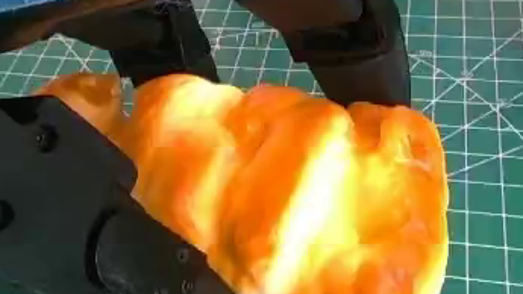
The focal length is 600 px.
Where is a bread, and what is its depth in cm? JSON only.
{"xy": [311, 197], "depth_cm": 11.2}
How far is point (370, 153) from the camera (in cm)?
12.0
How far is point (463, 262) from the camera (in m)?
0.153
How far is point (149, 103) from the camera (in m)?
0.128
